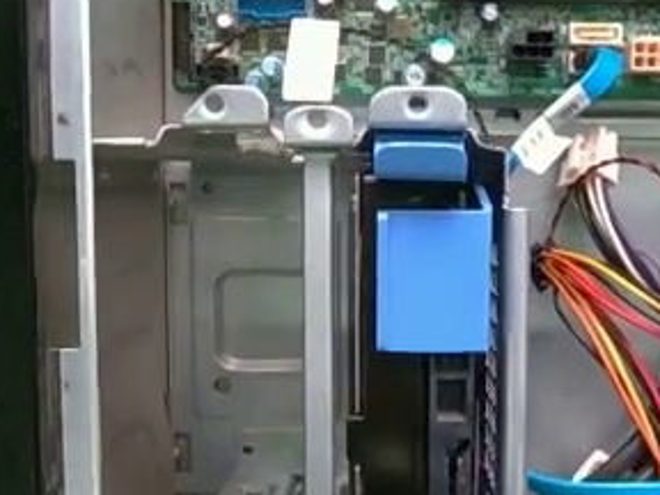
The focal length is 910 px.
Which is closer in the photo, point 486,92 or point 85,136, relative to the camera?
point 85,136

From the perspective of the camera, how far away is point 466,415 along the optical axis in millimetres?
172

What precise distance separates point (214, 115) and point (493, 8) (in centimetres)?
15.2

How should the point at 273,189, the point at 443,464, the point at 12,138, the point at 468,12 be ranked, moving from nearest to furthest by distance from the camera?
the point at 12,138, the point at 443,464, the point at 468,12, the point at 273,189

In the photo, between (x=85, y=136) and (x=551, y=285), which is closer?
(x=85, y=136)

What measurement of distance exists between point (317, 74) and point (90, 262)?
10.3 cm

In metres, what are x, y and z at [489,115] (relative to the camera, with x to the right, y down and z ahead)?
(0.055, -0.045, 0.308)

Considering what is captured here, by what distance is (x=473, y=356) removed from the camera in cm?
17.0

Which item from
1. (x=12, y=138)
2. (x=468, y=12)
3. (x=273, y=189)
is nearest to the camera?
(x=12, y=138)

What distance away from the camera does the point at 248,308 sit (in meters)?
0.33

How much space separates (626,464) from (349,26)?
0.16 meters

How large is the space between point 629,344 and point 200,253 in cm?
15.1

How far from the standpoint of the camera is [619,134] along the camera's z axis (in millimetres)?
306

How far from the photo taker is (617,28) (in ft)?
0.94

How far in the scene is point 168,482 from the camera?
308mm

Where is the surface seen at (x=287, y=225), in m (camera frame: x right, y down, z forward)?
(-0.014, -0.008, 0.321)

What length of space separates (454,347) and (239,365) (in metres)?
0.17

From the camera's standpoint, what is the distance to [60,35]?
0.512 ft

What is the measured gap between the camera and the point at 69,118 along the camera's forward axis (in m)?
0.16

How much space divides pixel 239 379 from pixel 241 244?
0.05 meters

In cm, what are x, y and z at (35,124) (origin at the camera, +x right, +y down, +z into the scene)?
(-4.8, -2.0, 15.4)

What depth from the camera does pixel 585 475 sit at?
25.0 centimetres

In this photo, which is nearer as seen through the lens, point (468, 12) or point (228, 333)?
point (468, 12)
